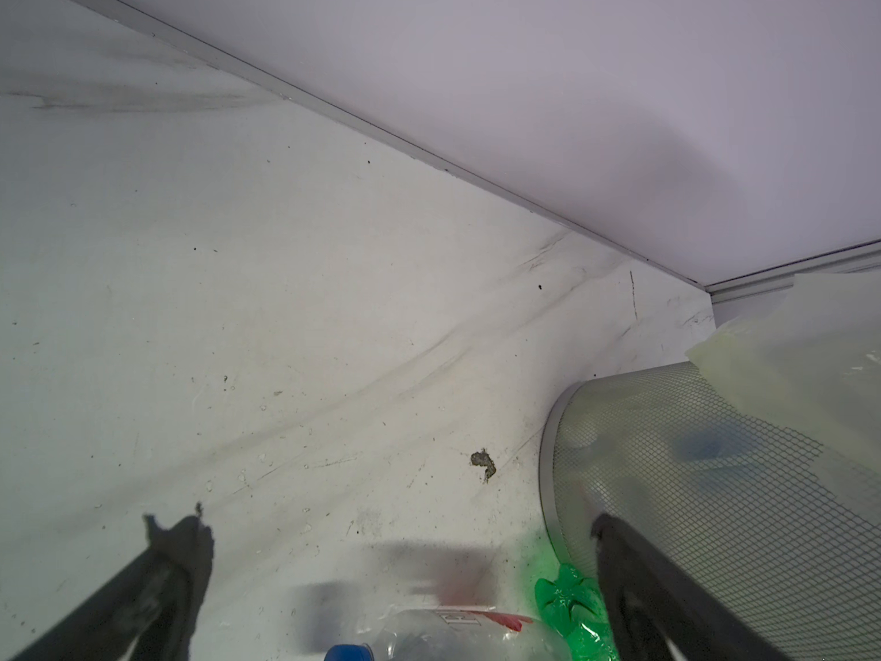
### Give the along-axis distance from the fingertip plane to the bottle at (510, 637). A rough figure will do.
About 8 centimetres along the axis.

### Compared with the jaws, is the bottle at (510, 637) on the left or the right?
Should be right.

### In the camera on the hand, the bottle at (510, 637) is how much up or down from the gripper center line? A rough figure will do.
About 22 centimetres down.

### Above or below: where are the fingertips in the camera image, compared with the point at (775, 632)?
The fingertips appear above the point at (775, 632) in the camera image.

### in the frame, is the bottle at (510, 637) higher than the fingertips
No.

